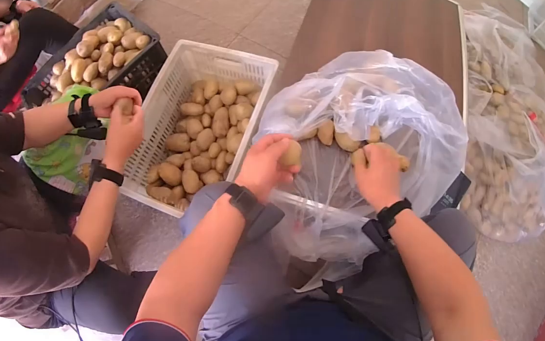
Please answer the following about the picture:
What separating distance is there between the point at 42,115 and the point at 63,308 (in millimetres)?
437

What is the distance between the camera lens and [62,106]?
0.531 m

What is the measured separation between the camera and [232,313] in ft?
1.580

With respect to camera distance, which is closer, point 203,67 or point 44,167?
point 44,167

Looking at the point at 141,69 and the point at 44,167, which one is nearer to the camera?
the point at 44,167

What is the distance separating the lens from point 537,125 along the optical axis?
0.899 meters

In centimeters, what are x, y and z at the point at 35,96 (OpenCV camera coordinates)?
(-83.2, -25.8, 78.0)

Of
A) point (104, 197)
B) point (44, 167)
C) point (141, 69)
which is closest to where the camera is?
point (104, 197)

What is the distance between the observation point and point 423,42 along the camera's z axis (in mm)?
794

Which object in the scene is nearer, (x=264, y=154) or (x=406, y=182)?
(x=264, y=154)

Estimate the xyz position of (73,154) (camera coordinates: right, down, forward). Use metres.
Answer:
(-0.494, -0.039, 0.619)

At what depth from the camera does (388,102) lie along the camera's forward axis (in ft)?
1.985

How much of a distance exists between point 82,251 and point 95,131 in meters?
0.311

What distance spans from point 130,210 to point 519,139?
151.9 cm

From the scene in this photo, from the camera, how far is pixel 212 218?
0.440 metres

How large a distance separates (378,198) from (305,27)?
22.49 inches

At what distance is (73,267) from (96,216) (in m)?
0.109

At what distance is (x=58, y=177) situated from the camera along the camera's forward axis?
0.610 m

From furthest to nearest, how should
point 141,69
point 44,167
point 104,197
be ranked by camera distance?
point 141,69
point 44,167
point 104,197

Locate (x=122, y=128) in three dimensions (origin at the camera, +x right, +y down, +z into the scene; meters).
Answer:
(-0.297, -0.084, 0.534)

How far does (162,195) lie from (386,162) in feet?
1.975

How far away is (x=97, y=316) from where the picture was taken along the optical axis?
0.443 m

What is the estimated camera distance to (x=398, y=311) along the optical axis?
0.467 metres
